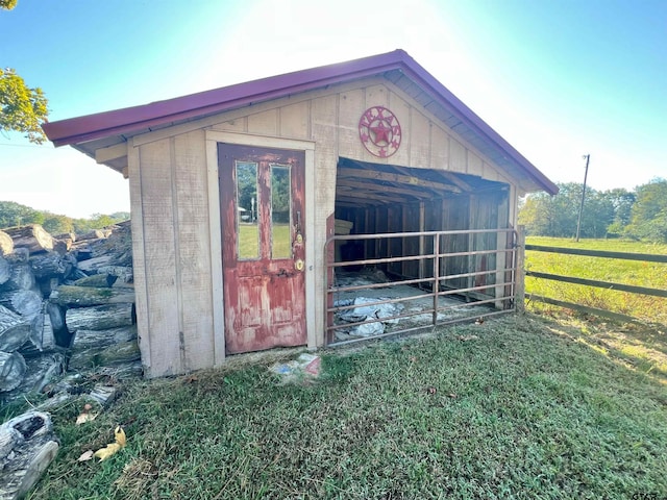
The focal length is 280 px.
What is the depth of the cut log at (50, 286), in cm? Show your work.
Opposite edges: (37, 284), (60, 284)
Actual span: about 32.1 cm
Span in pixels = 60 - 37 = 23 px
Distance from the camera = focal length * actual span / span in pixels = 280 * 32.1 / 23 = 390.8 cm
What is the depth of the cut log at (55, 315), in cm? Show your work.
Opposite edges: (55, 303), (55, 330)
Actual span: about 32.9 cm
Span in pixels = 330 - 303 = 27 px
Distance from the camera = focal length * actual span / span in pixels = 280 * 32.9 / 27 = 341.2 cm
